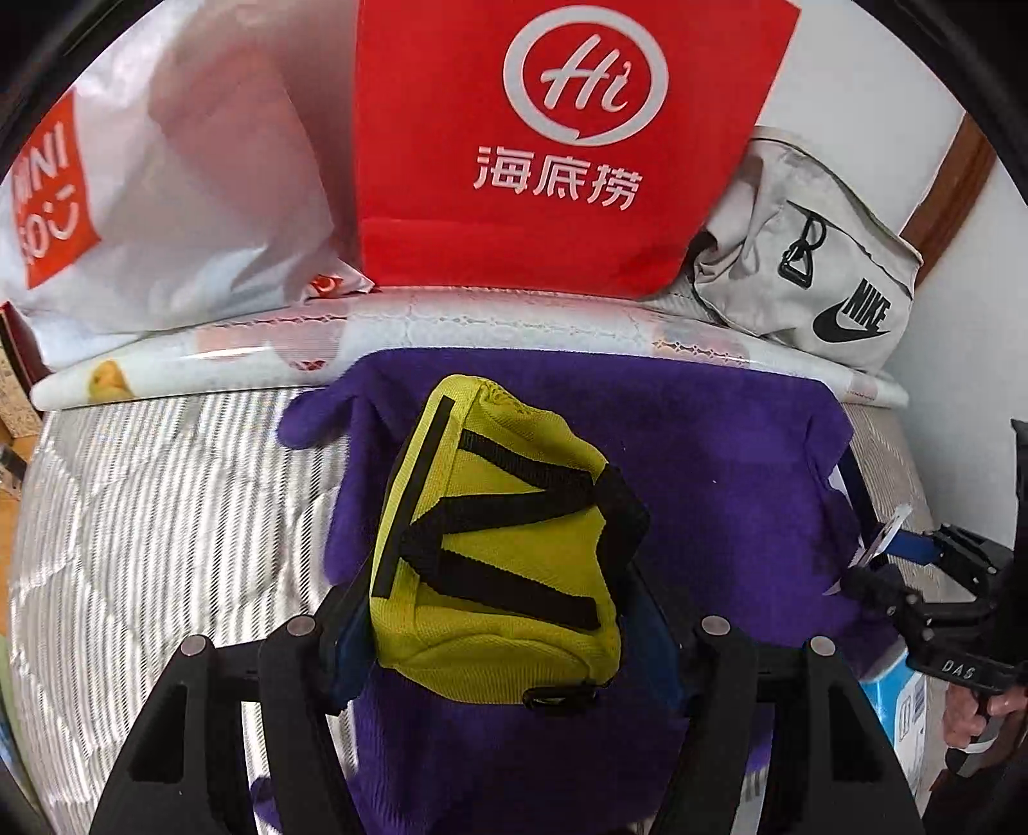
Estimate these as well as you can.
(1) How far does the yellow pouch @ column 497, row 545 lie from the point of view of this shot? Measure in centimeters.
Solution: approx. 9.8 centimeters
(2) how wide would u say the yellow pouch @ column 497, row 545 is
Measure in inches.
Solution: approx. 2.5 inches
